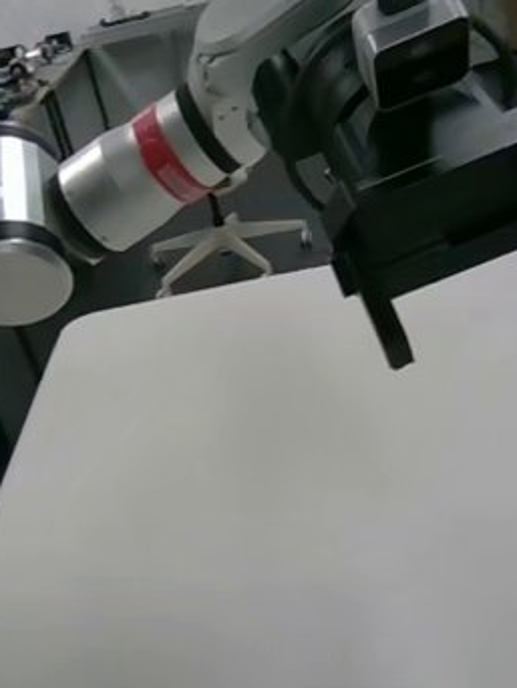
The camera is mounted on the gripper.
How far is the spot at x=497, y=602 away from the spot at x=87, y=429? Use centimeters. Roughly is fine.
54
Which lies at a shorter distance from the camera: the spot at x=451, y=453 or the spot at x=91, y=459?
spot at x=451, y=453
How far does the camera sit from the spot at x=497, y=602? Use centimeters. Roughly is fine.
60
